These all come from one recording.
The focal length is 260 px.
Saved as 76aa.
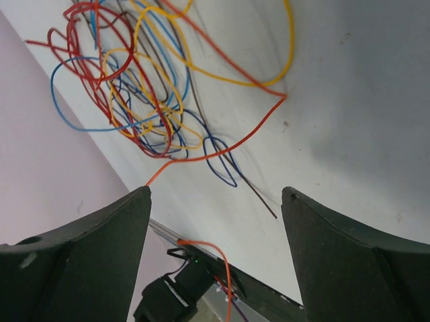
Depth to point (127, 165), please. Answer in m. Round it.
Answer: 0.53
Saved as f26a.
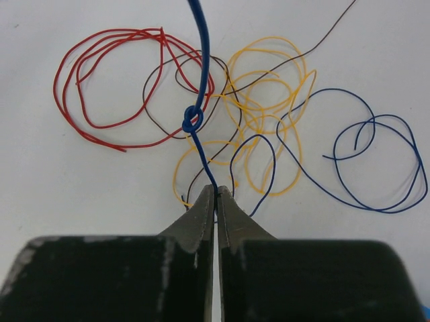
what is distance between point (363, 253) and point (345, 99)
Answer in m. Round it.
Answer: 0.33
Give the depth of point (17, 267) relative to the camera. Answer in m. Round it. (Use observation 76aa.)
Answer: 0.05
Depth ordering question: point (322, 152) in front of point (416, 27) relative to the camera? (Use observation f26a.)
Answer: Yes
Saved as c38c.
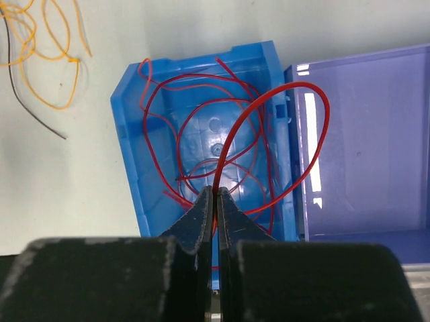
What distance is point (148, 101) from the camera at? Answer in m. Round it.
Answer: 0.28
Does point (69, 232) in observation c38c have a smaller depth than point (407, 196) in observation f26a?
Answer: No
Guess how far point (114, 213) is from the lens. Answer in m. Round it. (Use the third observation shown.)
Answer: 0.39
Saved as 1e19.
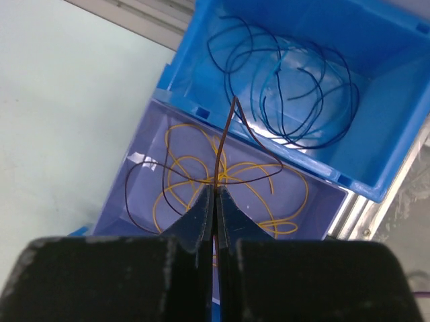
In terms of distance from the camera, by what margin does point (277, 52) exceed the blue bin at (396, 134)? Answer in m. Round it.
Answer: 0.10
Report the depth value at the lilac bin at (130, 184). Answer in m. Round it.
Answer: 0.34
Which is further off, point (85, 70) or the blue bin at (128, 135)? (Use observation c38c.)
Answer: point (85, 70)
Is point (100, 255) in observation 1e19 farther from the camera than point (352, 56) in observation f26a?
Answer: No
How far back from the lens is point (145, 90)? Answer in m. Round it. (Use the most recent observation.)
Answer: 0.34
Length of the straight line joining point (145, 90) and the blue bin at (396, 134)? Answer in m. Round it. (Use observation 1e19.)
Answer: 0.28
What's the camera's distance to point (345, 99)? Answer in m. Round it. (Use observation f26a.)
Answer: 0.32
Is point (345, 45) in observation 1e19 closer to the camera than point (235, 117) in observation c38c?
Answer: Yes
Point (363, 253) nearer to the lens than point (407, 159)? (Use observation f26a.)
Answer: Yes
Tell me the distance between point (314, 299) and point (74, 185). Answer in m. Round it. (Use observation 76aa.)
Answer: 0.68
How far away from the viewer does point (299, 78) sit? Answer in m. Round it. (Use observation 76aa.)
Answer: 0.13
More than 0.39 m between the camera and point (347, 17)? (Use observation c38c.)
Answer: No
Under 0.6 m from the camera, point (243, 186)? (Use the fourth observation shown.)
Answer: Yes
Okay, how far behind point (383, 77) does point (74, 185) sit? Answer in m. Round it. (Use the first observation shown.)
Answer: 0.54
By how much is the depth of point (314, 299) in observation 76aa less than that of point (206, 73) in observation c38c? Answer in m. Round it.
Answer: 0.20
